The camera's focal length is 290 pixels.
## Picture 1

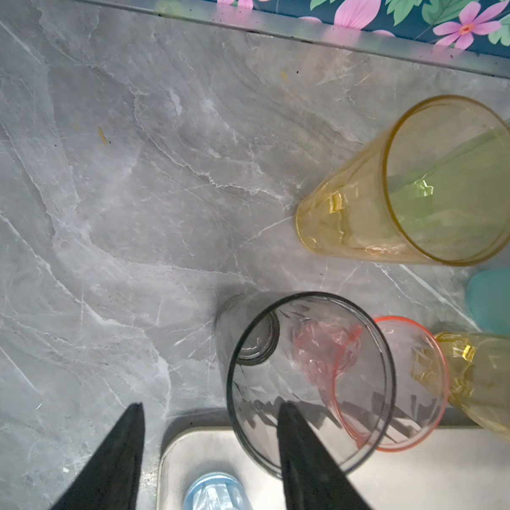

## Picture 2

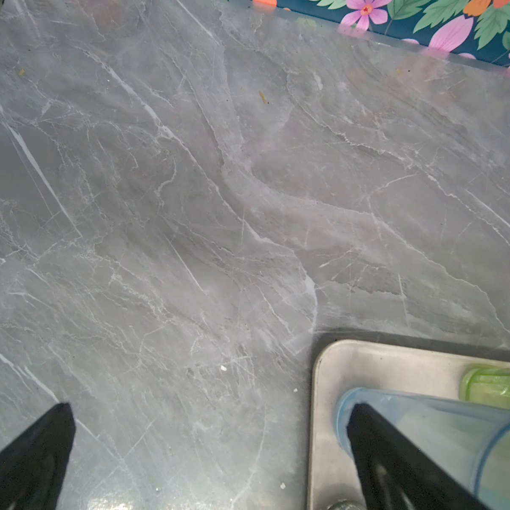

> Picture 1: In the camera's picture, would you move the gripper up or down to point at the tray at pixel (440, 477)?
Down.
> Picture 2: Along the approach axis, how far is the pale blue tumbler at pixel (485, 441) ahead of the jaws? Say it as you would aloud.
Two centimetres.
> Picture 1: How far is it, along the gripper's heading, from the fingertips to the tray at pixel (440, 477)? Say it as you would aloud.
Ten centimetres.
